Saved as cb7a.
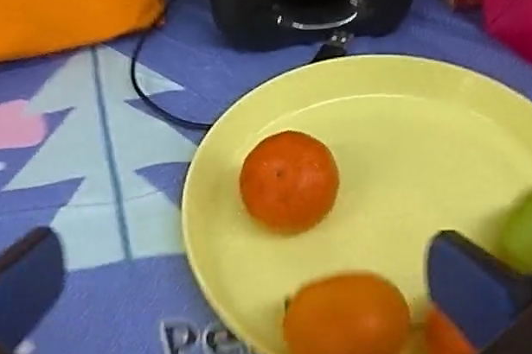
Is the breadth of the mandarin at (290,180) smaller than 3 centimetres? no
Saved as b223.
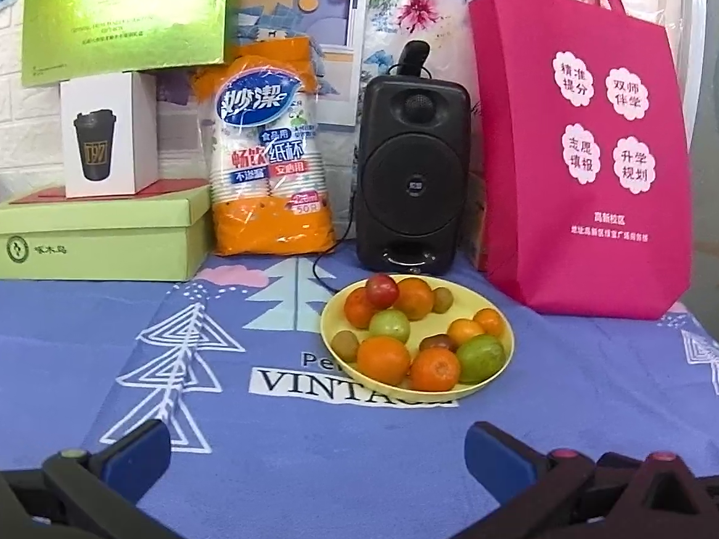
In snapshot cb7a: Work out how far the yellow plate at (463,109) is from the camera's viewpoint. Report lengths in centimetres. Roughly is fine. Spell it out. thirty-two centimetres
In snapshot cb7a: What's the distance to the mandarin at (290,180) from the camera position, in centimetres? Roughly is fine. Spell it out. twenty-six centimetres
